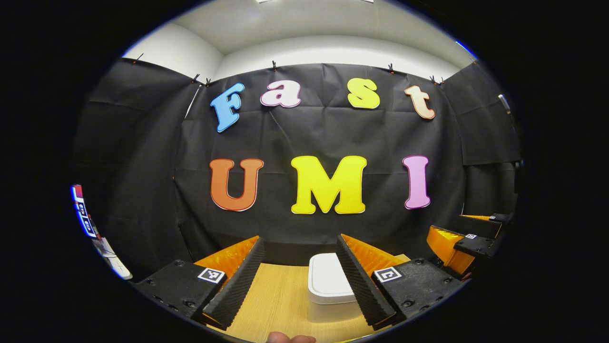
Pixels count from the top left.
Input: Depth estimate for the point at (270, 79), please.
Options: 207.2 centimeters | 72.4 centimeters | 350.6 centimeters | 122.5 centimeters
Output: 72.4 centimeters
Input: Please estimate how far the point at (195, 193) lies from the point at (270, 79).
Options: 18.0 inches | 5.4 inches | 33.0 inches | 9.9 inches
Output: 33.0 inches
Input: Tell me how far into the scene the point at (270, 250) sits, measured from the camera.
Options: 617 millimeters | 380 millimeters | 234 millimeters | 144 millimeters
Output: 617 millimeters
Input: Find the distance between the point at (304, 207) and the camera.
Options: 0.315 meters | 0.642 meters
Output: 0.642 meters
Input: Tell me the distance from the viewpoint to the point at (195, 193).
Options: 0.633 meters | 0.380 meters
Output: 0.633 meters
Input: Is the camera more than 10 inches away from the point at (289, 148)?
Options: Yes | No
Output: Yes
